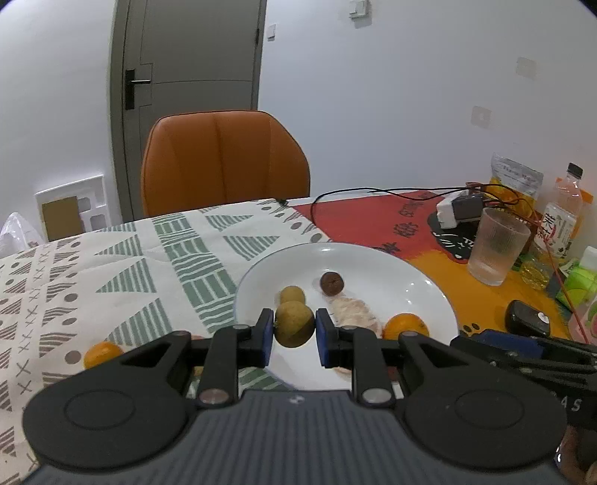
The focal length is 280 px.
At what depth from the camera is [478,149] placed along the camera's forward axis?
0.58 m

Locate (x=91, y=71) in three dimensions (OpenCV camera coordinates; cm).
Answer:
(-106.7, -92.8, 91.5)

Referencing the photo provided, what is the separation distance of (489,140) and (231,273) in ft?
2.26

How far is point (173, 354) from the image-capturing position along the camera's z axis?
78mm

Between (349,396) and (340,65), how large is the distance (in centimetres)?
115.5

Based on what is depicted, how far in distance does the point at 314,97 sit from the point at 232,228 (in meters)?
0.97

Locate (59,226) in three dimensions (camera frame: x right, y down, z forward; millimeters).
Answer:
(-1325, -126, 1131)

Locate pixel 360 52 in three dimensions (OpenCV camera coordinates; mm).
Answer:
(238, -717, 808)

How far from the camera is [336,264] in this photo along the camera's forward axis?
0.31m

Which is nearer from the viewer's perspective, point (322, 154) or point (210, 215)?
point (210, 215)

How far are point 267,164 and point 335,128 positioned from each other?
0.45m

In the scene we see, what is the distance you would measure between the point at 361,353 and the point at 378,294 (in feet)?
0.72

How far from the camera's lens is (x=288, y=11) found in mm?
1054

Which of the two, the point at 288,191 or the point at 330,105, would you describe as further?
the point at 330,105

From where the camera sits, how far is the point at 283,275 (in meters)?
0.29

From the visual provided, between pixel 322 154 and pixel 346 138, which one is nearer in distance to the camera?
pixel 346 138

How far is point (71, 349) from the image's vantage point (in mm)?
183

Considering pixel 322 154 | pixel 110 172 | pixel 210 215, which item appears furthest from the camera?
pixel 110 172

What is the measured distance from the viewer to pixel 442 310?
24.1 cm

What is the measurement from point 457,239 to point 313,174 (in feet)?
2.86

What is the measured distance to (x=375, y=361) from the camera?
78 millimetres

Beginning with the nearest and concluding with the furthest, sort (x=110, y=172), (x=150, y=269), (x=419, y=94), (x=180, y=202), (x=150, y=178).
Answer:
(x=150, y=269), (x=150, y=178), (x=180, y=202), (x=419, y=94), (x=110, y=172)

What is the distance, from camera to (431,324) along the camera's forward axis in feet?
0.79
